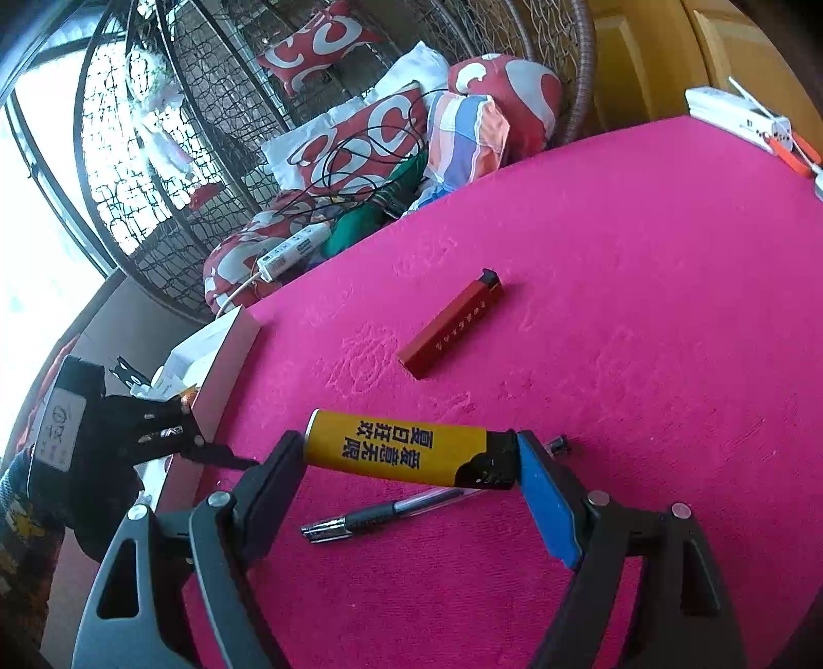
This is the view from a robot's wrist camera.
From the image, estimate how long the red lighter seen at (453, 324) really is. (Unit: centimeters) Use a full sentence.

The longest measurement of the red lighter seen at (453, 324) is around 8.0 cm.

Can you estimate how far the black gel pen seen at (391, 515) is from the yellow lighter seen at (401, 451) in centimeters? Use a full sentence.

The vector from the yellow lighter seen at (401, 451) to the black gel pen has a length of 5.1 cm.

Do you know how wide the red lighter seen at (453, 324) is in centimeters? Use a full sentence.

The real-world width of the red lighter seen at (453, 324) is close to 2.0 cm.

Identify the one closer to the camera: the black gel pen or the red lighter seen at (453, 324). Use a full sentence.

When the black gel pen and the red lighter seen at (453, 324) are compared by distance to the camera, the closer is the black gel pen.

